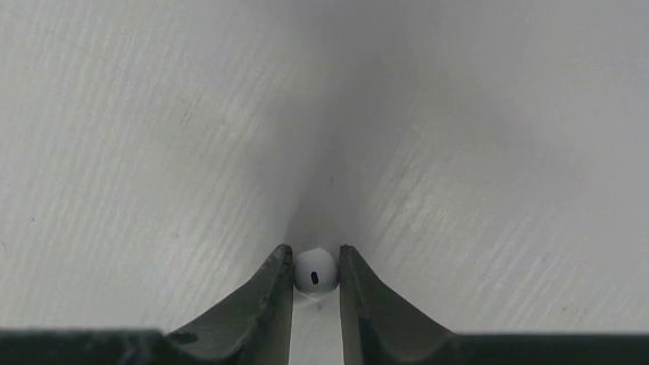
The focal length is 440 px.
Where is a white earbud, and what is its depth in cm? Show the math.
Location: (315, 266)
Opposite edges: (316, 248), (316, 297)
Size in pixels = 297 − 248 = 49 px
Actual size ≈ 1.7 cm
Distance from the camera = focal length × actual size / size in pixels = 440 × 1.7 / 49 = 15.3 cm
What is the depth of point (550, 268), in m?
0.155
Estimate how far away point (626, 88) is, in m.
0.138
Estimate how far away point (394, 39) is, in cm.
13.4
